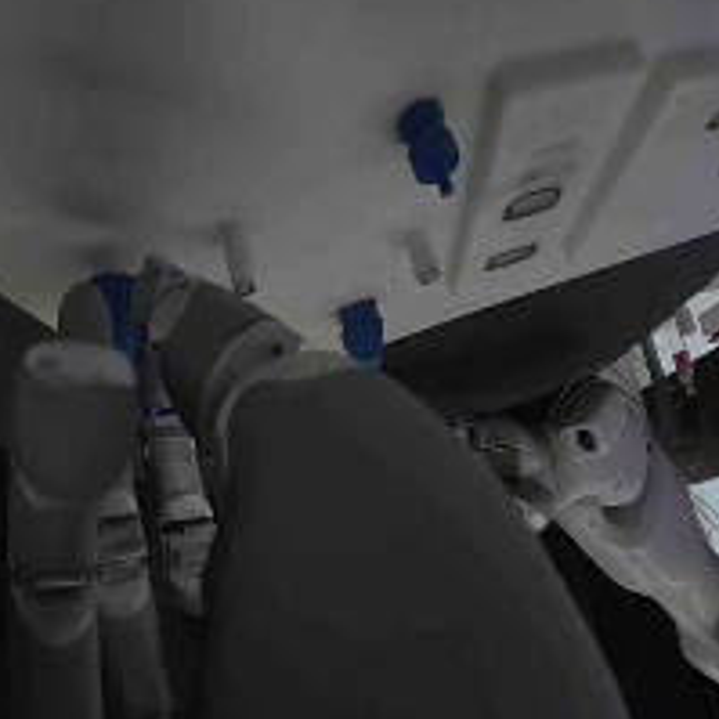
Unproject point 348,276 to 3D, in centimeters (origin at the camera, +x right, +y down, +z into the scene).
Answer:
(-0.4, -2.8, 20.6)

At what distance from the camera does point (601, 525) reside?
42.2 centimetres

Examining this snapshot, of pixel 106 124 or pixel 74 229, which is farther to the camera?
pixel 74 229

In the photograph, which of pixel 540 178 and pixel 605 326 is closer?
pixel 540 178

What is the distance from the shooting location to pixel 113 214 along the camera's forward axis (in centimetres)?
12.2

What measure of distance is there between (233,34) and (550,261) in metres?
0.208

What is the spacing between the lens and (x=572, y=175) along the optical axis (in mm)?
177

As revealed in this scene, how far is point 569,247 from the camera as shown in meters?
0.238

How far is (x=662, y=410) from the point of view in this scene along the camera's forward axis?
1623 millimetres

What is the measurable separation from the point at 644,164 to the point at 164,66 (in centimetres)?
18.3

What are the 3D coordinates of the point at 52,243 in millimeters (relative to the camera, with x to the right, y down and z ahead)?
(-86, -29, 119)

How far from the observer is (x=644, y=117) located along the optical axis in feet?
0.511

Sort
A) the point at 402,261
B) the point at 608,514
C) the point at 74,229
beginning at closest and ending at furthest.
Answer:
the point at 74,229
the point at 402,261
the point at 608,514

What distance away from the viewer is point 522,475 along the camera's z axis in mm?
404

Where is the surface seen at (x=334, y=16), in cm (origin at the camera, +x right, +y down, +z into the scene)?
(-0.3, -6.1, 9.9)

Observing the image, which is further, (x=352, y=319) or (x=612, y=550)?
(x=612, y=550)

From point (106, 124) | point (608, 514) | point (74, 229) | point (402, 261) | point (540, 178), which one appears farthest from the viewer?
point (608, 514)

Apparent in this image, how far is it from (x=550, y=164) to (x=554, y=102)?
0.030 meters

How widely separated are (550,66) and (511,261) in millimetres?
101

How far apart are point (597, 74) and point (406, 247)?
0.090 m

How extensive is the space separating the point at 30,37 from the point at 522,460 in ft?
1.329

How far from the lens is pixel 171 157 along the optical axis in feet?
0.378

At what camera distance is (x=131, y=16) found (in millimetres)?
80
